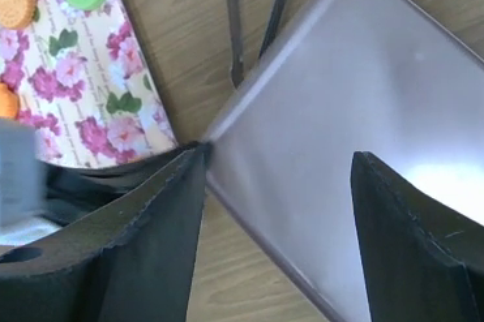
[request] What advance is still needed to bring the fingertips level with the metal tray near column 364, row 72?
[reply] It's 14.4 centimeters.
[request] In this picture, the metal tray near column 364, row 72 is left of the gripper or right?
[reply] Right, I think.
